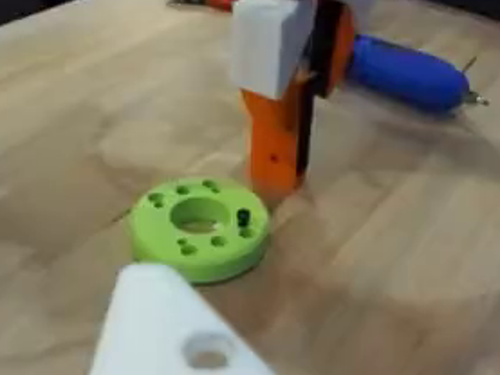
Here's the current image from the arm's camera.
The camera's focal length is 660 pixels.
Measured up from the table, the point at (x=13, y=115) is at 0 inches.
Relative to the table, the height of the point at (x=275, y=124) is 2 inches.
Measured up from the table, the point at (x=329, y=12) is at 5 inches.
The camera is 11 inches above the table.
